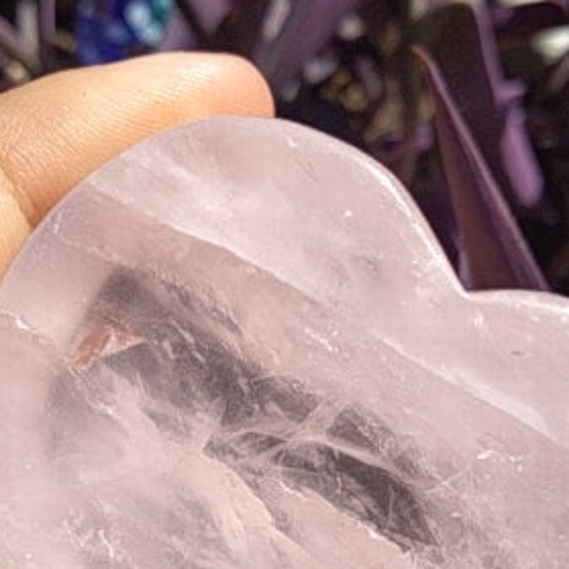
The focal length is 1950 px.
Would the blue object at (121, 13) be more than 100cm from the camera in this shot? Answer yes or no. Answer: no
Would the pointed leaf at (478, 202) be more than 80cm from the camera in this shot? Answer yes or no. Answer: no
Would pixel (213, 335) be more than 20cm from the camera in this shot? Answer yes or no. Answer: yes
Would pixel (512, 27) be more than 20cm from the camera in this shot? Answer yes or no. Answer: yes
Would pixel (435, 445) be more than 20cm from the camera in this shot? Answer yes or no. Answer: yes
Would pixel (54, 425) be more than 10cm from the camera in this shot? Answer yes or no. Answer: yes
